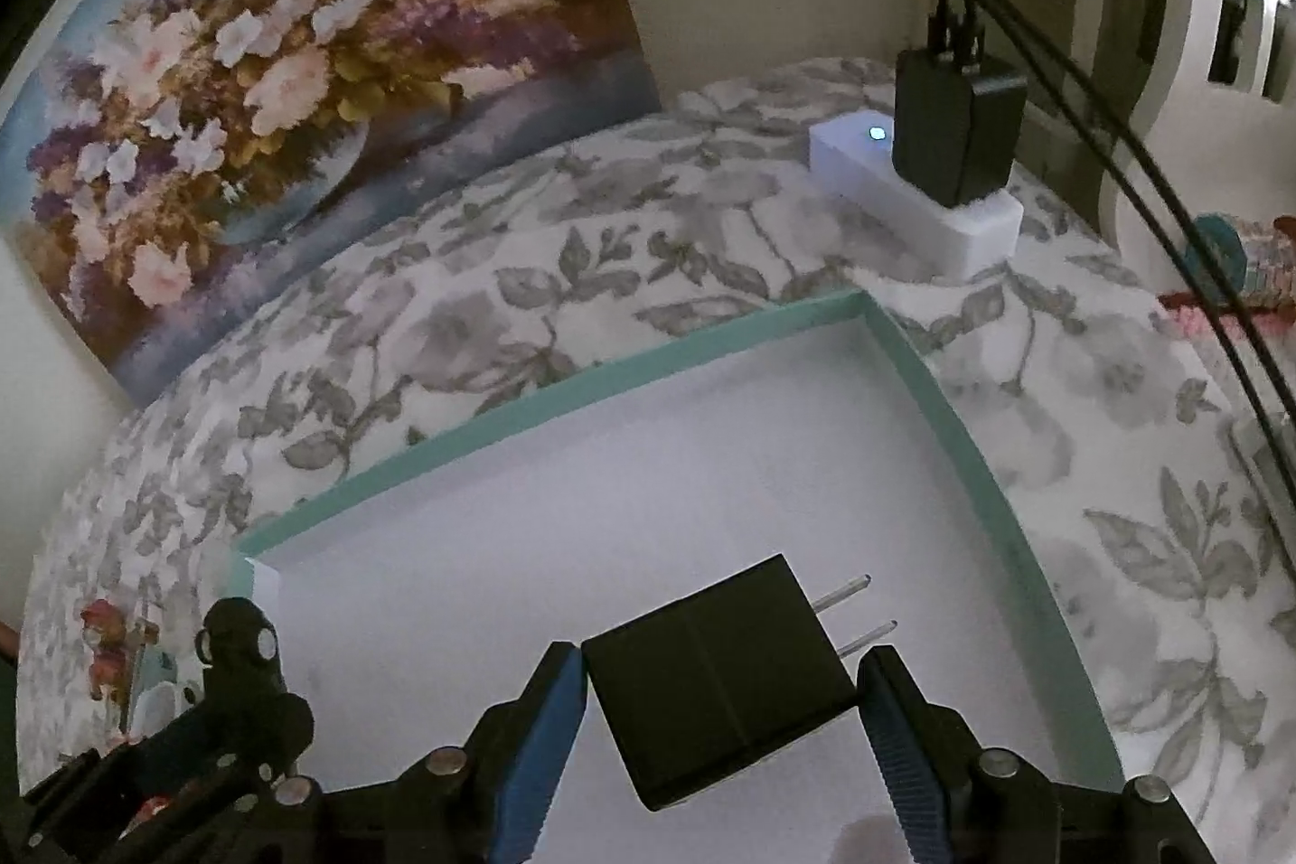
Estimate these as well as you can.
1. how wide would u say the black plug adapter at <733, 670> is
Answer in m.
0.048 meters
